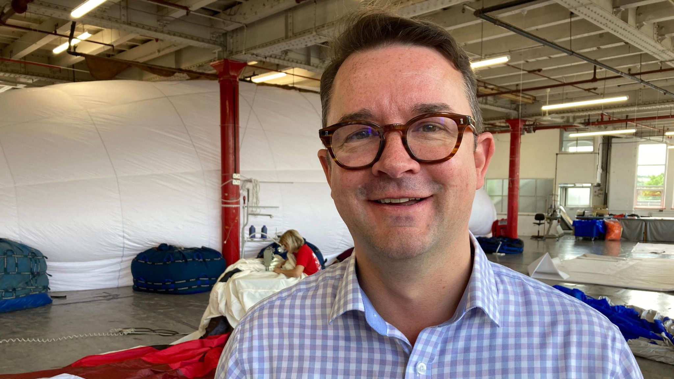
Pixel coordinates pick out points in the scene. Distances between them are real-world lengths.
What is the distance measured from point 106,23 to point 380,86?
8846 mm

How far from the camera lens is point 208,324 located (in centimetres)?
570

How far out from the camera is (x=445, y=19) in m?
9.92

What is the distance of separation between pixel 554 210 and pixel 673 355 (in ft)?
53.6

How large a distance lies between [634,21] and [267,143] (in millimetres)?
7434

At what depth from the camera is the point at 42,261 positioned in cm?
789

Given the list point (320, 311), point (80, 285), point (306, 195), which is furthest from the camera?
point (306, 195)

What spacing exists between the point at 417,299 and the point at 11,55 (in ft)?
51.4

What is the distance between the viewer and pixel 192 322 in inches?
264

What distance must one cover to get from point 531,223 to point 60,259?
1987 cm

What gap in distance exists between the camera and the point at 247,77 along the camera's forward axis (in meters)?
13.4

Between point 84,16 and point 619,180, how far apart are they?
81.8ft

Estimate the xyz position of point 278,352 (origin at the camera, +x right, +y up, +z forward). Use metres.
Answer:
(-0.13, -0.36, 1.09)

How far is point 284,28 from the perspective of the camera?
9.18 metres

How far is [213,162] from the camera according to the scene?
32.9 feet

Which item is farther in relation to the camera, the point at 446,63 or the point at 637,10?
the point at 637,10

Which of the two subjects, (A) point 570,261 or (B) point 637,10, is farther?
(A) point 570,261

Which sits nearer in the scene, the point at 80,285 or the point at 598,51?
the point at 80,285

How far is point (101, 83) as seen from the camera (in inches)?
407

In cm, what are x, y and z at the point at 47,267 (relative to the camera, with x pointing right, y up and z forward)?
(-487, -132, 838)

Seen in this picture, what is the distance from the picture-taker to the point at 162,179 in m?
9.39

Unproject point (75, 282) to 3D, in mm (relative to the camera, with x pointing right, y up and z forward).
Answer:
(-4577, -1635, 8719)

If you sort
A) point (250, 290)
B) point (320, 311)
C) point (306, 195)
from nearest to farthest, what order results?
point (320, 311) → point (250, 290) → point (306, 195)
